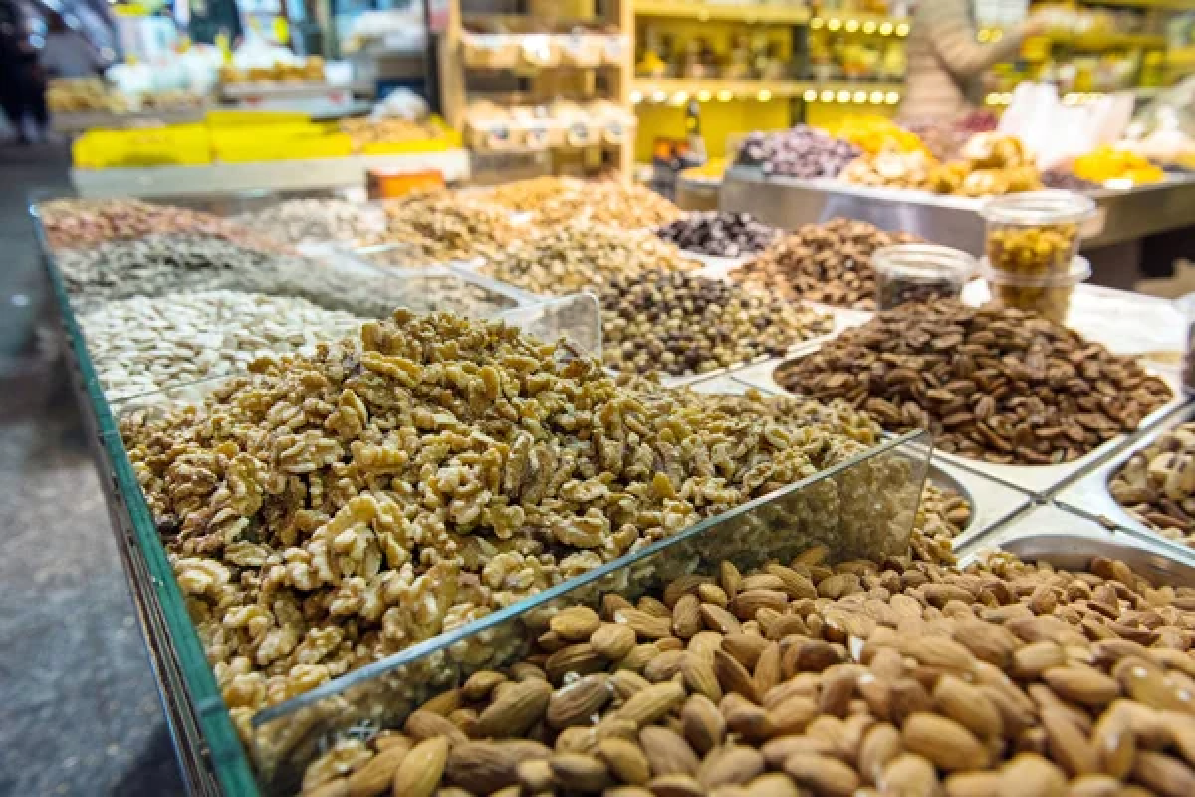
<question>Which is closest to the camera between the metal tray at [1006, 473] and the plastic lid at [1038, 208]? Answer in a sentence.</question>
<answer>The metal tray is closer.</answer>
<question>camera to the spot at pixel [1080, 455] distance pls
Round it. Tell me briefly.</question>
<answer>79 cm, roughly.</answer>
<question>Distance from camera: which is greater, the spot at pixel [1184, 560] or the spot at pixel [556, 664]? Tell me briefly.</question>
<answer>Farther: the spot at pixel [1184, 560]</answer>
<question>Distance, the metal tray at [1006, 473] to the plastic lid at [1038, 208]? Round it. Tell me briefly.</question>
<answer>~40 cm</answer>
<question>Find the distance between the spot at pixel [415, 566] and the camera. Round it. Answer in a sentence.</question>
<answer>I'd say 54 cm.</answer>
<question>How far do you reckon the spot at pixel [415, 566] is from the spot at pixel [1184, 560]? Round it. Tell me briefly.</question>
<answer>Estimated: 46 cm.</answer>
